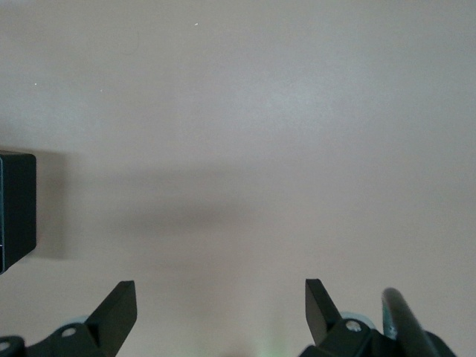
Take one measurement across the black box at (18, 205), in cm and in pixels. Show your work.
True size ≈ 22.7 cm
Edge pixels: (18, 152), (18, 259)
Apparent size = 259 - 152 = 107 px
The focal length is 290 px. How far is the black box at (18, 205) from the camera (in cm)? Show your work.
Distance = focal length · true size / apparent size = 290 · 22.7 / 107 = 61.5 cm
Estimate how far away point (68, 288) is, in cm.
68.3
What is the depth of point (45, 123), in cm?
61.9
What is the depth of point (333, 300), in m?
0.675
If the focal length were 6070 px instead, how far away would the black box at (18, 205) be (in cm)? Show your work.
Distance = focal length · true size / apparent size = 6070 · 22.7 / 107 = 1287.7 cm
